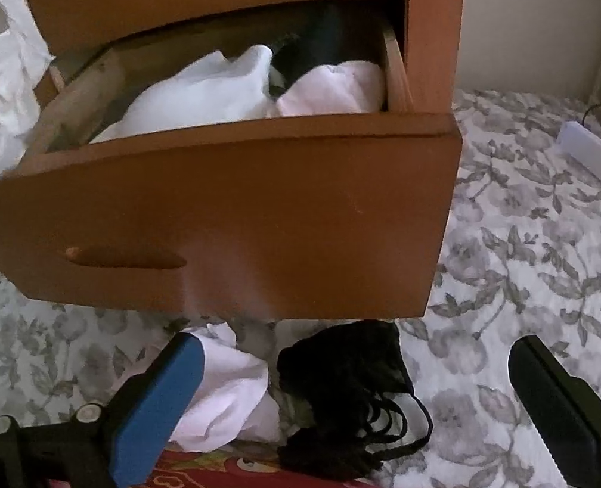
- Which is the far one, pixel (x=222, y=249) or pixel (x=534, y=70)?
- Pixel (x=534, y=70) is more distant.
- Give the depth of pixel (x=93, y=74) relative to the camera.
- About 0.363 m from the camera.
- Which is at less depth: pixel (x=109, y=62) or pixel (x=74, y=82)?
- It looks like pixel (x=74, y=82) is nearer.
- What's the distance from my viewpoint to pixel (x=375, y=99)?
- About 0.247 m from the camera.
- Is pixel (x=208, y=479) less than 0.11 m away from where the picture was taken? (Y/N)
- N
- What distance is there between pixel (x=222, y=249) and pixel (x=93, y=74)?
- My estimate is 0.346 m.
